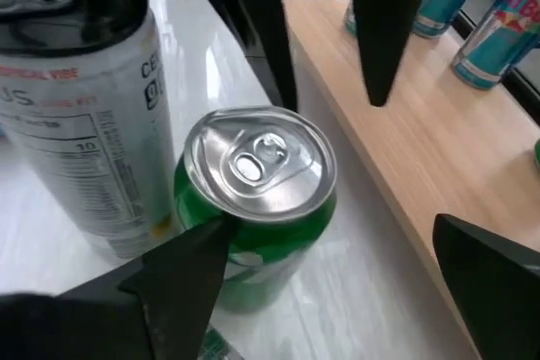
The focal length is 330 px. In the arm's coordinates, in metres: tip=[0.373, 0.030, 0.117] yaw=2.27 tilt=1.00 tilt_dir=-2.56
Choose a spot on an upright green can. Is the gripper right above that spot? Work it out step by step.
Upright green can: pixel (257, 200)
Where the gripper would land: (282, 321)
Offset right in the image ≈ -0.026 m
Offset up in the image ≈ 0.008 m
Image right, in the arm's axes = (cos(yaw), sin(yaw)) = (cos(2.27), sin(2.27)) = (-0.644, 0.765)
Image up, in the arm's axes = (-sin(yaw), cos(yaw)) = (-0.765, -0.644)
Move = offset right * image right + offset up * image up = -0.026 * (-0.644, 0.765) + 0.008 * (-0.765, -0.644) = (0.011, -0.025) m
New position = tip + move = (0.373, 0.030) + (0.011, -0.025) = (0.384, 0.005) m
Length of the move = sqrt(0.011^2 + (-0.025)^2) = 0.027 m
Lined up (within 0.02 m)? 0.027 >= 0.02, so no
